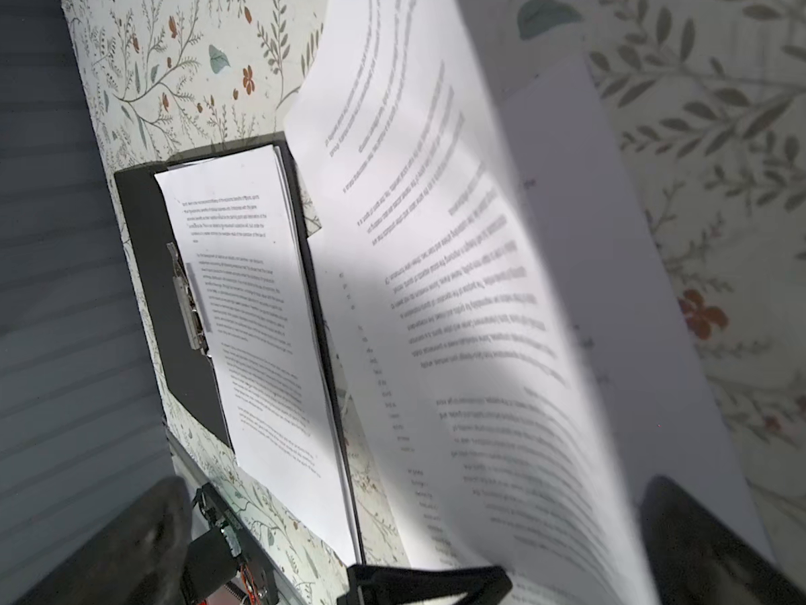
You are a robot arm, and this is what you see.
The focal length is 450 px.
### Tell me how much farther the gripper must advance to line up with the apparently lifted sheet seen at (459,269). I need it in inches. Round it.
4 in or so.

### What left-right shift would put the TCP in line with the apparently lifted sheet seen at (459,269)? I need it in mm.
That's 20 mm right.

